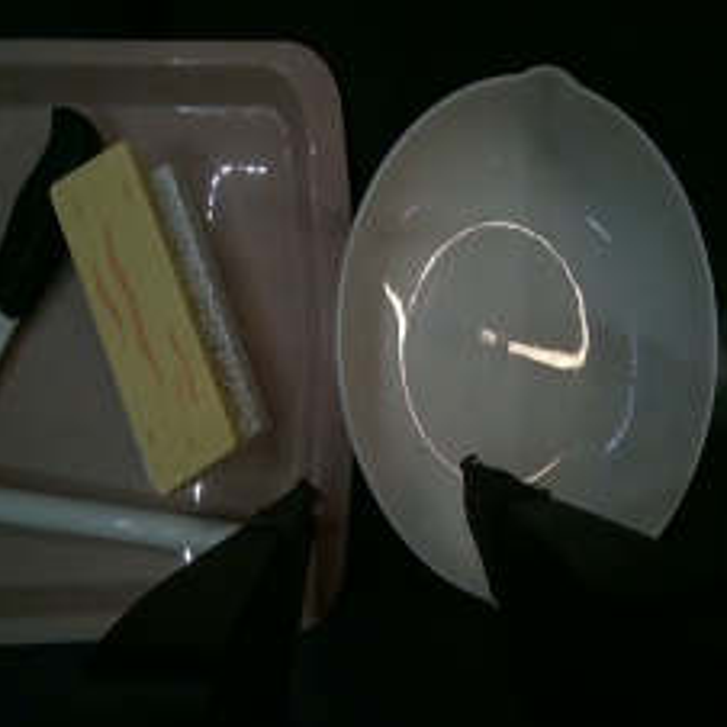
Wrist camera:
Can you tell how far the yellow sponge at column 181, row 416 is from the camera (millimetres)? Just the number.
154
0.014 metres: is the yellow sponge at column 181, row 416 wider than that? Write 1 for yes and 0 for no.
1
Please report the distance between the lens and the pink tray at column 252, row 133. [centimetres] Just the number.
18.7
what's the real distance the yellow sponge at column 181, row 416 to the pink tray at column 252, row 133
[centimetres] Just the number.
8.6
